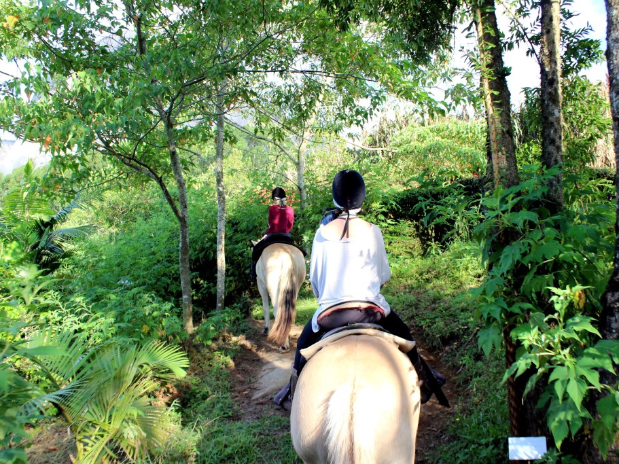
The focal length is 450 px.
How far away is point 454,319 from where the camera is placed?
232 inches

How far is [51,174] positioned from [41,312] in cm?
187

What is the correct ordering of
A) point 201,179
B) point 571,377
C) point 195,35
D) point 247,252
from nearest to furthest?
point 571,377, point 195,35, point 247,252, point 201,179

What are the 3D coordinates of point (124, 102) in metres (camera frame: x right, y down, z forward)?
(-2.13, -1.48, 5.23)

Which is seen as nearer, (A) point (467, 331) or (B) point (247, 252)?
(A) point (467, 331)

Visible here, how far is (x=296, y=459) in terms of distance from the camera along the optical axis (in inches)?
162

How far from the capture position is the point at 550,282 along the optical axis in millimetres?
2587

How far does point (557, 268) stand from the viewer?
2.78 meters

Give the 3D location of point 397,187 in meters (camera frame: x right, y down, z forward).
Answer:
(2.68, -1.36, 13.62)

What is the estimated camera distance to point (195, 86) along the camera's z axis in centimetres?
700

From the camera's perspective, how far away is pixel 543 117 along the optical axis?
319 cm

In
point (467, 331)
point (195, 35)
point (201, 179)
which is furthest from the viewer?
point (201, 179)

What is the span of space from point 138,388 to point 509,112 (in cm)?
395

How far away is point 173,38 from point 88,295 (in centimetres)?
385

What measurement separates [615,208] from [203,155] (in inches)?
810

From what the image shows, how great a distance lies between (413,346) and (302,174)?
8193mm

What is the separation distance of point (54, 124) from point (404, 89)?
15.9ft

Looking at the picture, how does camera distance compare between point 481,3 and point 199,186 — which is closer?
point 481,3

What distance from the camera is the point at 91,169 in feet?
22.9

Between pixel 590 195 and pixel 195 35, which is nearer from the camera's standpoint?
pixel 590 195

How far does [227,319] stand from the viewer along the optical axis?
7714 millimetres

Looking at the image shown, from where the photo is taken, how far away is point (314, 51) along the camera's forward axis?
7.74m

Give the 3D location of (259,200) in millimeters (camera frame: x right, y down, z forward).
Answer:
(-1171, -755, 10698)
